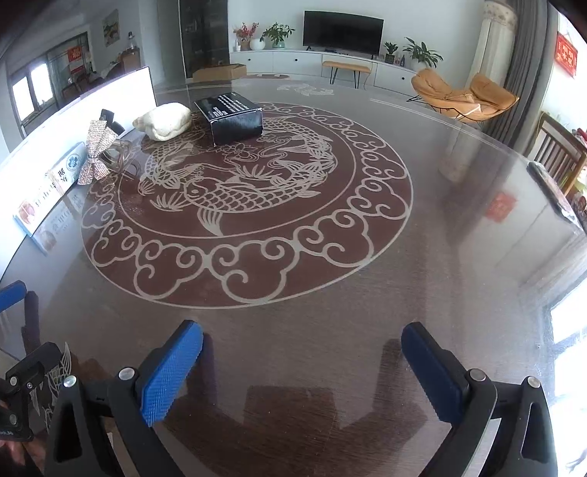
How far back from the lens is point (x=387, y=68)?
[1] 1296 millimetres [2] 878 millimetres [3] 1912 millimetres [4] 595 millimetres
3

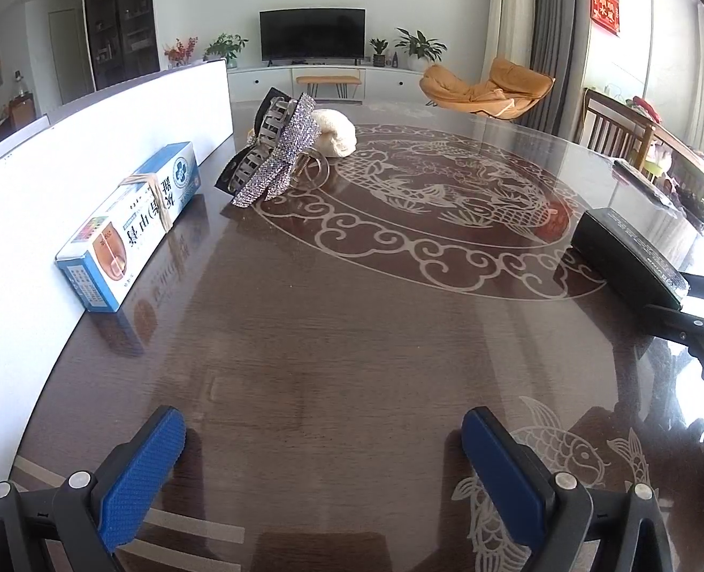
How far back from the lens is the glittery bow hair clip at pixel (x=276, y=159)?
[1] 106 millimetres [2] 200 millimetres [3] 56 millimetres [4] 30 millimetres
2

